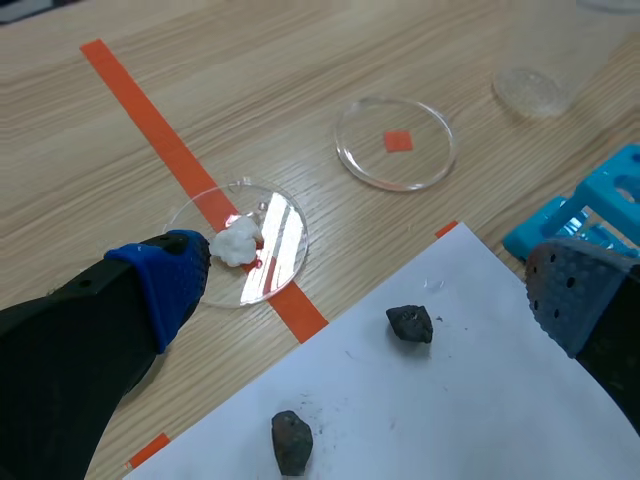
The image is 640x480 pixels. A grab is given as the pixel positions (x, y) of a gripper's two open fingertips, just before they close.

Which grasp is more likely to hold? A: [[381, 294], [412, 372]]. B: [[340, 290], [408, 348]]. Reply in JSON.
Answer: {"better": "A", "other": "finger_hits_object"}

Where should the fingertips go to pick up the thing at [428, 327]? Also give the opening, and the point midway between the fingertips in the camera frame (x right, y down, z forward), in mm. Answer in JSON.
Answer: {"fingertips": [[372, 300], [443, 358]], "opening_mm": 50, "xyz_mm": [48, 46, 224]}

